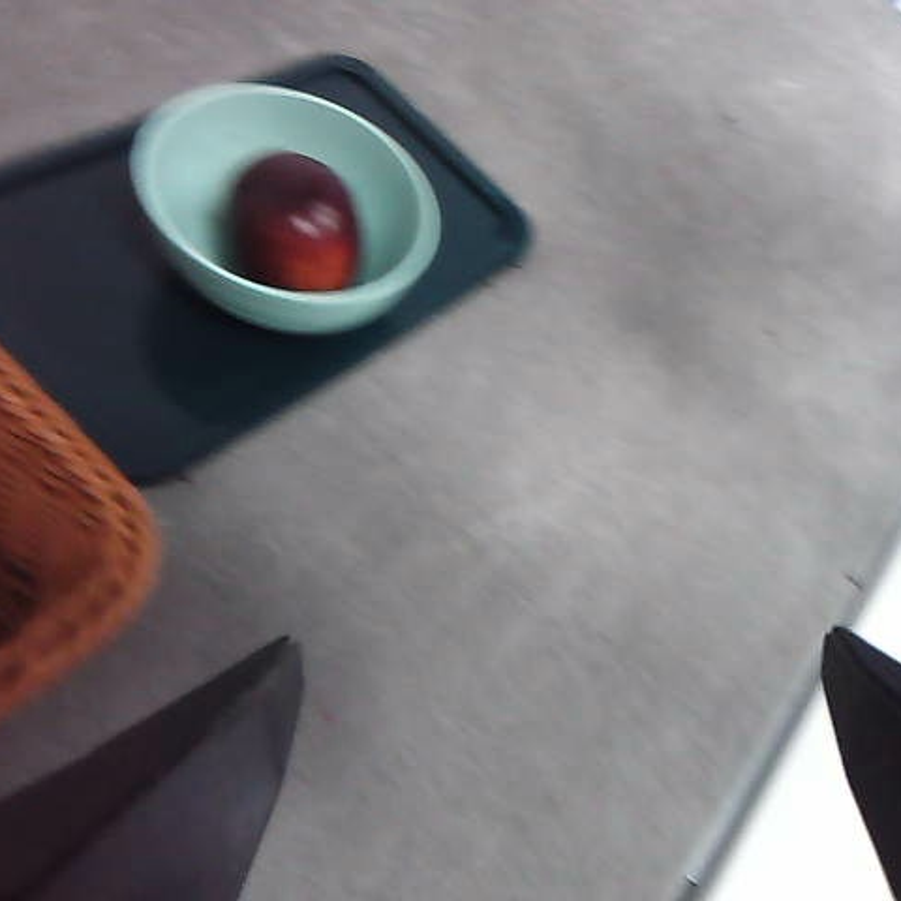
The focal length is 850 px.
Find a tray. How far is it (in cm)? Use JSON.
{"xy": [83, 359], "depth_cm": 35.5}
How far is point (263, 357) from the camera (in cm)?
38.8
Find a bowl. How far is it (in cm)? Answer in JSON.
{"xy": [192, 149], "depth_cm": 37.6}
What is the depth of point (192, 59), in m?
0.464
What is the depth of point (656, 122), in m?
0.597
